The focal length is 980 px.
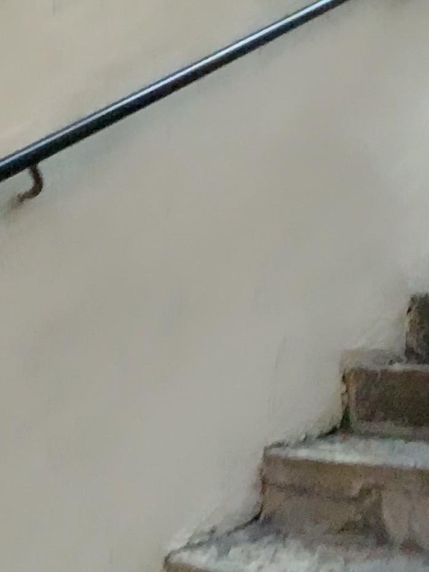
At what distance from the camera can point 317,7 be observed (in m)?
2.41

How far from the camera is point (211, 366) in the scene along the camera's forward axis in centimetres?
205

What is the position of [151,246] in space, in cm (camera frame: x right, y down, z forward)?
(-13, -8, 196)

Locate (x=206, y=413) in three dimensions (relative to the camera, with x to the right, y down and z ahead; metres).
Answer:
(-0.02, 0.26, 2.03)

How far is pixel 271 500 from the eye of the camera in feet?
6.84

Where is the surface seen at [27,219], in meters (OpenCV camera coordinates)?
(-0.33, -0.12, 1.73)

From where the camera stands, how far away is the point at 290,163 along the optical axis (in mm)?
2291

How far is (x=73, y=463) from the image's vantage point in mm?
1766

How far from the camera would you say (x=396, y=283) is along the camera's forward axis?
2.57 metres

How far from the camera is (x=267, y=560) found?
5.73 ft

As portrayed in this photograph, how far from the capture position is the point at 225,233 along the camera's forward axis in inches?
83.4

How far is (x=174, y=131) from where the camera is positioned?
2.03 metres

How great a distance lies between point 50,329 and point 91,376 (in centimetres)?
13
